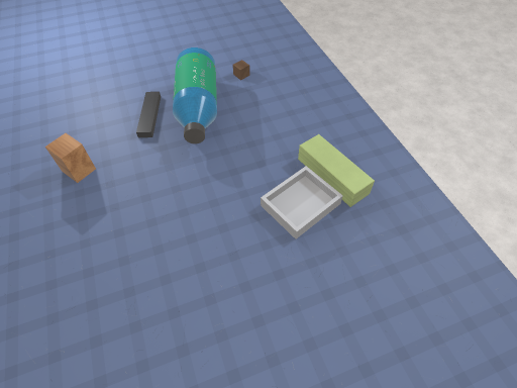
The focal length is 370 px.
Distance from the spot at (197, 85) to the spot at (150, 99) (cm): 10.9
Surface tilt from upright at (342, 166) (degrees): 90
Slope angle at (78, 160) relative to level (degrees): 90
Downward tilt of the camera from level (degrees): 54
